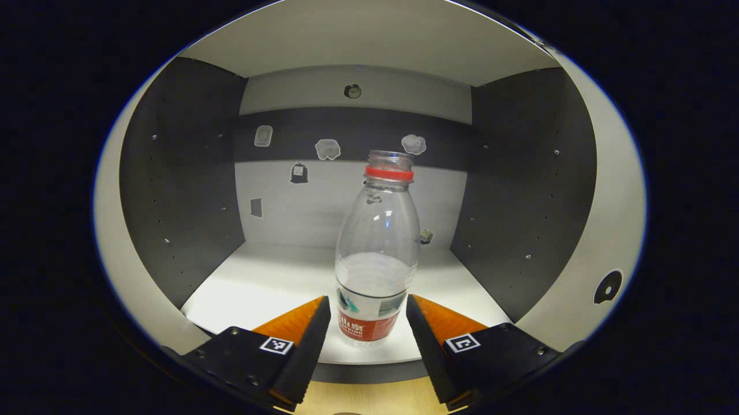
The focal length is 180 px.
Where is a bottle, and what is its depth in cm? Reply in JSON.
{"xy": [378, 244], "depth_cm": 10.0}
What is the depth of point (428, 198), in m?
0.367
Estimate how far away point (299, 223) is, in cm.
36.9
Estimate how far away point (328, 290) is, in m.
0.265
